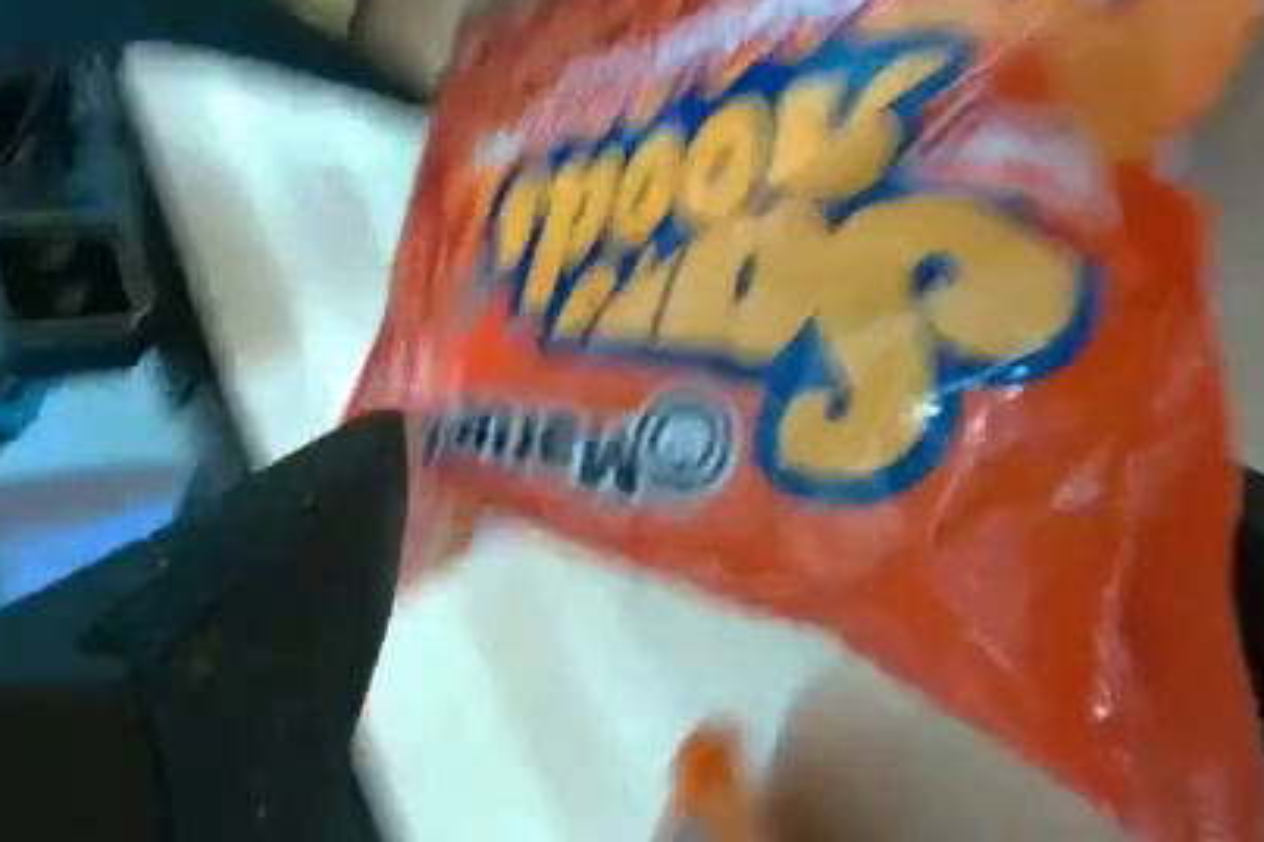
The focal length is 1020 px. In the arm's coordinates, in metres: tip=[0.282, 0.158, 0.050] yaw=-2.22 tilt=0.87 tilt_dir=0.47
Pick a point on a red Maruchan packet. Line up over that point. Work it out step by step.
Red Maruchan packet: at (793, 345)
Going straight down, the gripper lands at: (717, 454)
Offset right in the picture ≈ 0.017 m
Offset up in the picture ≈ 0.013 m
Picture right, in the arm's axes = (cos(yaw), sin(yaw)) = (cos(-2.22), sin(-2.22)) = (-0.605, -0.797)
Picture up, in the arm's axes = (-sin(yaw), cos(yaw)) = (0.797, -0.605)
Move = offset right · picture right + offset up · picture up = 0.017 · (-0.605, -0.797) + 0.013 · (0.797, -0.605) = (0.000, -0.021) m
Goal = tip + move = (0.282, 0.158) + (0.000, -0.021) = (0.282, 0.137) m
Length of the move = √(0.000² + (-0.021)²) = 0.021 m
Lined up before the move (within 0.02 m)? 0.021 ≥ 0.02, so no
